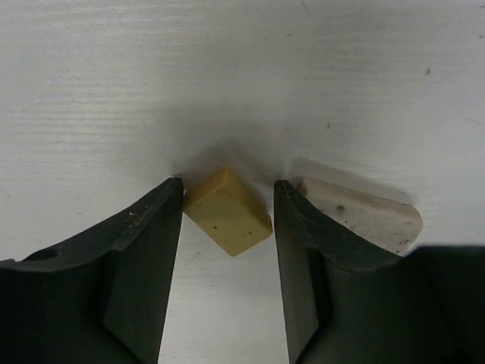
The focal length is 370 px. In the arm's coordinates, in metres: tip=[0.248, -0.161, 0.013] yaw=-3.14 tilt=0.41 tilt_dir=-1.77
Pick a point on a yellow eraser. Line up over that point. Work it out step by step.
Yellow eraser: pixel (219, 204)
Spot straight below the gripper: (226, 185)
Error right in the image ≈ -0.003 m
Error up in the image ≈ -0.001 m
Image right, in the arm's axes = (cos(yaw), sin(yaw)) = (cos(-3.14), sin(-3.14)) = (-1.000, -0.002)
Image up, in the arm's axes = (-sin(yaw), cos(yaw)) = (0.002, -1.000)
Move = error right × image right + error up × image up = -0.003 × (-1.000, -0.002) + (-0.001) × (0.002, -1.000) = (0.003, 0.001) m
Goal = tip + move = (0.248, -0.161) + (0.003, 0.001) = (0.251, -0.160) m
Length of the move = √(0.003² + 0.001²) = 0.003 m
Lined up before moving (within 0.02 m)? 0.003 < 0.02, so yes
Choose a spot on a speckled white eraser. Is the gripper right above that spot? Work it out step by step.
Speckled white eraser: pixel (387, 223)
Spot straight below the gripper: (226, 185)
Error right in the image ≈ 0.065 m
Error up in the image ≈ -0.014 m
Image right, in the arm's axes = (cos(yaw), sin(yaw)) = (cos(-3.14), sin(-3.14)) = (-1.000, -0.002)
Image up, in the arm's axes = (-sin(yaw), cos(yaw)) = (0.002, -1.000)
Move = error right × image right + error up × image up = 0.065 × (-1.000, -0.002) + (-0.014) × (0.002, -1.000) = (-0.065, 0.014) m
Goal = tip + move = (0.248, -0.161) + (-0.065, 0.014) = (0.183, -0.147) m
Length of the move = √((-0.065)² + 0.014²) = 0.066 m
Lined up (within 0.02 m)? 0.066 ≥ 0.02, so no
